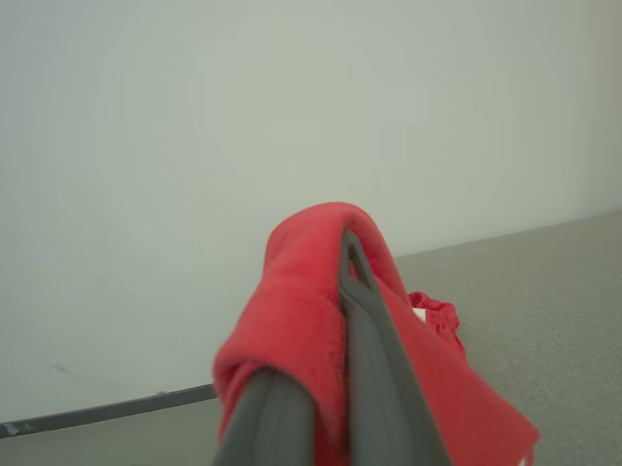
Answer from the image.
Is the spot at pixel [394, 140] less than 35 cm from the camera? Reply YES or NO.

NO.

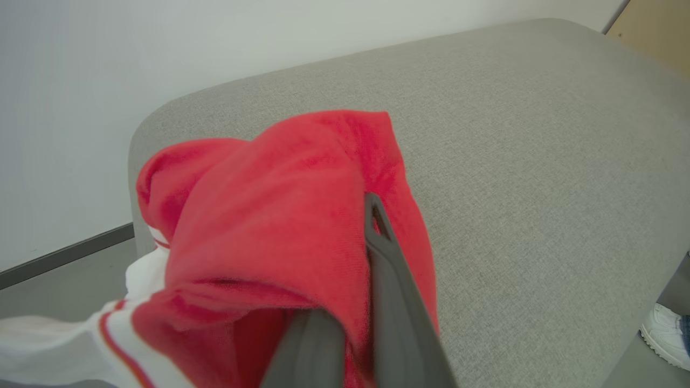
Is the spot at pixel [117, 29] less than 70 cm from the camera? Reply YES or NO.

YES.

